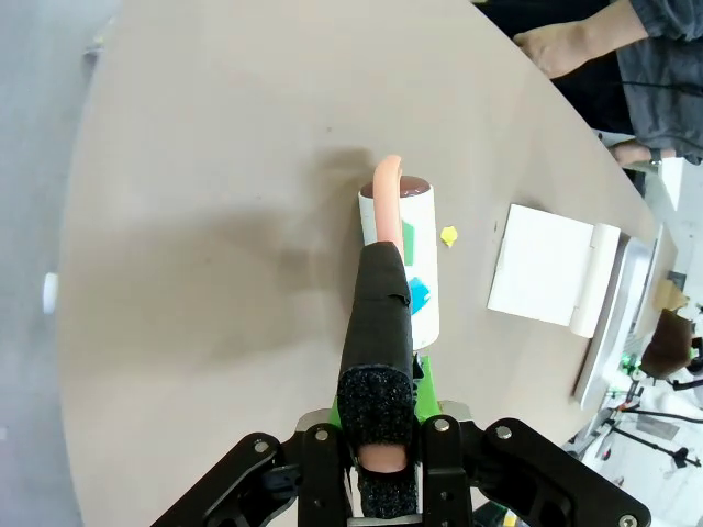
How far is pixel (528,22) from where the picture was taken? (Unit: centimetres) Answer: about 46.6 cm
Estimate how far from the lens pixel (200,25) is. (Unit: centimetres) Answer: about 15.1 cm
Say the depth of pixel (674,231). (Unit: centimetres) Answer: about 282.8 cm
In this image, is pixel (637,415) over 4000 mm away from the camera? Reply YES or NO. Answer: NO
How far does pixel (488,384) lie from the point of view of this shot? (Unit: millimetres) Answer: about 426 mm
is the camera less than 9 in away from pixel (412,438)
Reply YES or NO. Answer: YES
